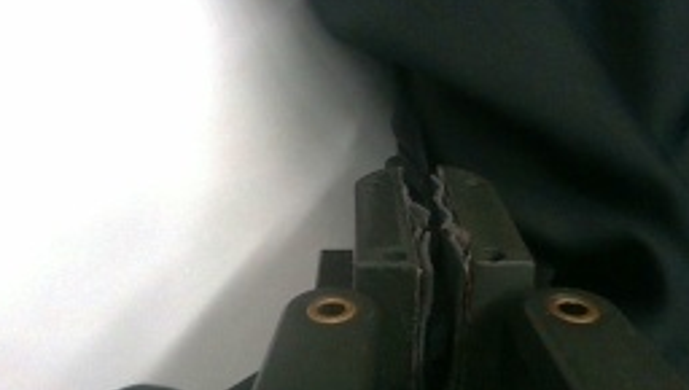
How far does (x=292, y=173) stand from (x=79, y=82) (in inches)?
2.39

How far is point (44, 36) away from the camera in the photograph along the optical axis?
0.518 ft

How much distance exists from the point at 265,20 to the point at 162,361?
0.321 ft

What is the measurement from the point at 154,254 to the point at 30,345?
0.032 meters

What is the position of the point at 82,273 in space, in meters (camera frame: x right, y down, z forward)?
(-0.060, 0.018, 0.134)

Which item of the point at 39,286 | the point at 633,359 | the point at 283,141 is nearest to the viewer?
the point at 633,359

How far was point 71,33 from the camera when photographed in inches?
6.27

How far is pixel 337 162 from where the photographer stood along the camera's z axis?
152mm

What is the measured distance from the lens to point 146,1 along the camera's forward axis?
167 millimetres

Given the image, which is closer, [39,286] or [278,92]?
[39,286]

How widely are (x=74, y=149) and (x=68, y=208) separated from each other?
1.6cm

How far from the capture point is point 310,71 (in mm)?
165

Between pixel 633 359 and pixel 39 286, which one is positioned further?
pixel 39 286

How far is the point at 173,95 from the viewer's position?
0.156 meters

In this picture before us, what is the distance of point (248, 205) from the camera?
146mm

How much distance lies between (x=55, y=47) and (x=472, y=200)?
0.402 feet

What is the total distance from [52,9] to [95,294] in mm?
83

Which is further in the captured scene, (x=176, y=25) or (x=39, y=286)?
(x=176, y=25)

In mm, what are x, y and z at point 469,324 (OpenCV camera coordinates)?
(17, 18, 80)

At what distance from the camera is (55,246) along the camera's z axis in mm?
136

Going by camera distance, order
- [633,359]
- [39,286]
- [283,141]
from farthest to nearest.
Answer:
1. [283,141]
2. [39,286]
3. [633,359]

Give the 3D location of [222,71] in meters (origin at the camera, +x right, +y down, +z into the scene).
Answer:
(-0.033, -0.034, 0.161)

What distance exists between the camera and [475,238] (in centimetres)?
8.4
